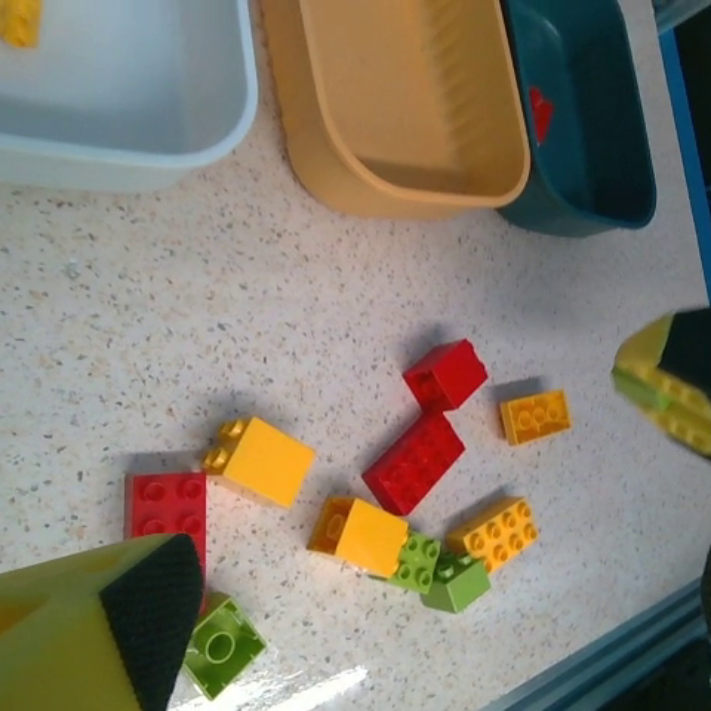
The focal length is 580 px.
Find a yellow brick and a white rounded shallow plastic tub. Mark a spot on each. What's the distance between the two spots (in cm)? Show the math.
Yellow brick: at (256, 458), depth ≈ 27.6 cm
White rounded shallow plastic tub: at (135, 92), depth ≈ 29.4 cm
Offset in the image plane ≈ 19.7 cm
Depth offset = 29.4 - 27.6 = 1.8 cm
Total distance = √(offset in the image plane² + depth offset²) = √(19.7² + 1.8²) = 19.8 cm
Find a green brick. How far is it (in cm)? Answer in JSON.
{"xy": [227, 643], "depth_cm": 26.4}
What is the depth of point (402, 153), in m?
0.41
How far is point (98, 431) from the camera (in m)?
0.26
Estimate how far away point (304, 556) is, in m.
0.32
